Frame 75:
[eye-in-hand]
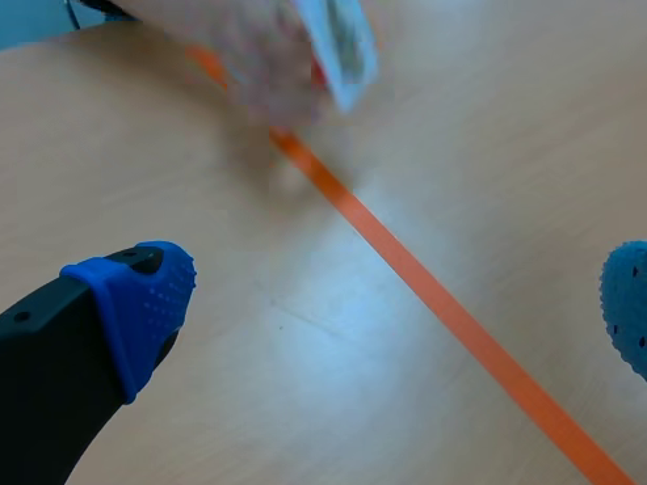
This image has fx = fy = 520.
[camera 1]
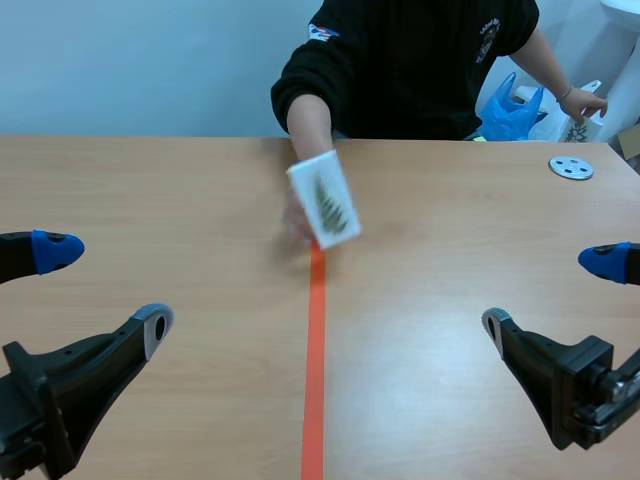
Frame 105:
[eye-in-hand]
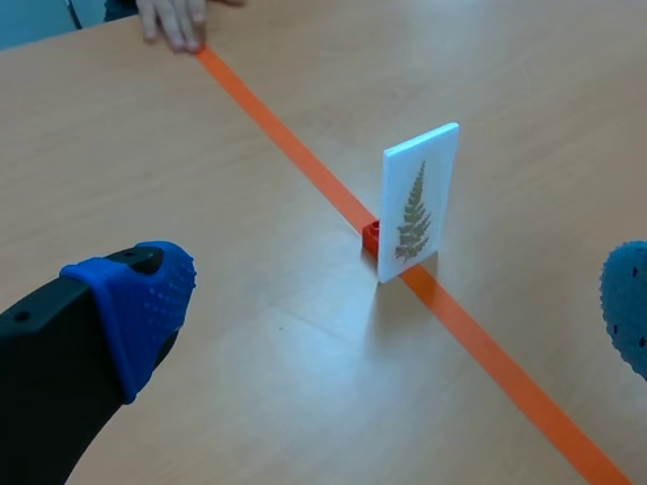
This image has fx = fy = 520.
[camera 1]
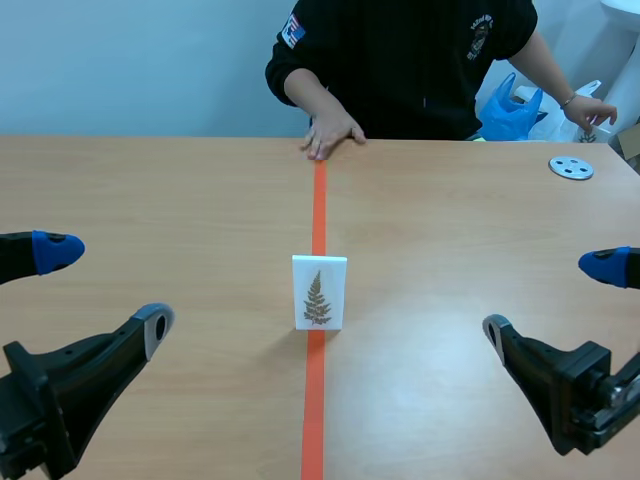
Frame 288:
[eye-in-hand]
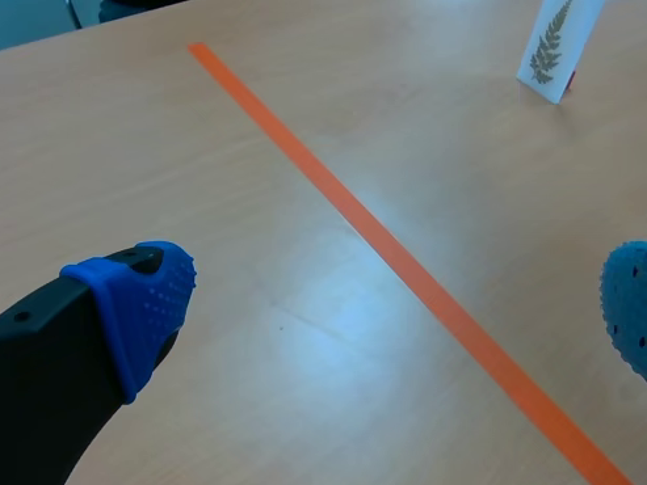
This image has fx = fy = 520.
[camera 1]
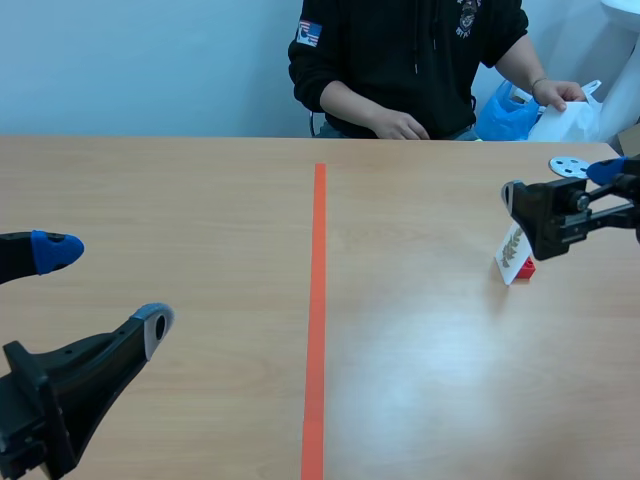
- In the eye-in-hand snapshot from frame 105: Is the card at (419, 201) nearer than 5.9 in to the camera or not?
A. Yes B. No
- B.
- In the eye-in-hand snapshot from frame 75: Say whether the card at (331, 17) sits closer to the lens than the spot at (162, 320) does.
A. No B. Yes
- A.
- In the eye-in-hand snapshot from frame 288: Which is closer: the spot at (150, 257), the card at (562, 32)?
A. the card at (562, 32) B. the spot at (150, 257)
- B.
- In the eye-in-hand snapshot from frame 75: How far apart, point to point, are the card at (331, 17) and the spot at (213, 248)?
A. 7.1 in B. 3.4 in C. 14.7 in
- A.
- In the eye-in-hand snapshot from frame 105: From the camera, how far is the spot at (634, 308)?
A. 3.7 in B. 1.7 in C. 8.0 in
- A.
